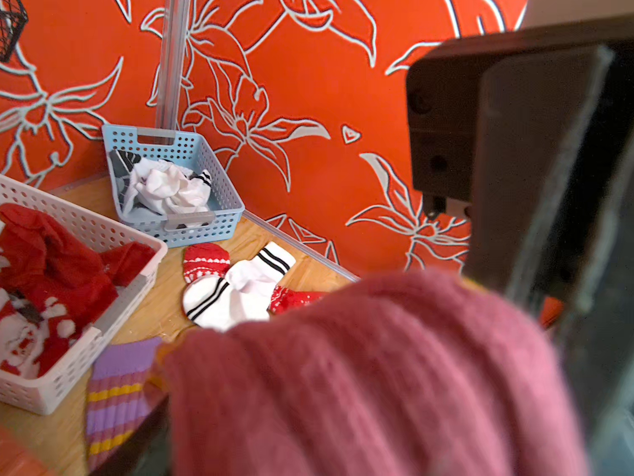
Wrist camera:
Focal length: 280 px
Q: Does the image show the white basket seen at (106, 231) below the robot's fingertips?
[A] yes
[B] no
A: [B] no
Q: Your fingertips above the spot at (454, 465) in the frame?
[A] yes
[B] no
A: [A] yes
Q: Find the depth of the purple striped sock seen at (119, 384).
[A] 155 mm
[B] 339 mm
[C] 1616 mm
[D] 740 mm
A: [B] 339 mm
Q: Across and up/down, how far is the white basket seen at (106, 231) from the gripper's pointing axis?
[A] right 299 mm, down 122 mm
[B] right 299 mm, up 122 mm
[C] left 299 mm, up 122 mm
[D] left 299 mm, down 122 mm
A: [D] left 299 mm, down 122 mm
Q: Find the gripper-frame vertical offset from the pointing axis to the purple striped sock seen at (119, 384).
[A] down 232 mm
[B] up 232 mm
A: [A] down 232 mm
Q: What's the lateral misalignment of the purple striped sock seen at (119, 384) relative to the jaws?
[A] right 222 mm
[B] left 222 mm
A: [B] left 222 mm
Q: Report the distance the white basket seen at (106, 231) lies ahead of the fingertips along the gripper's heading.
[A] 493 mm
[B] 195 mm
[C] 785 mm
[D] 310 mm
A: [D] 310 mm
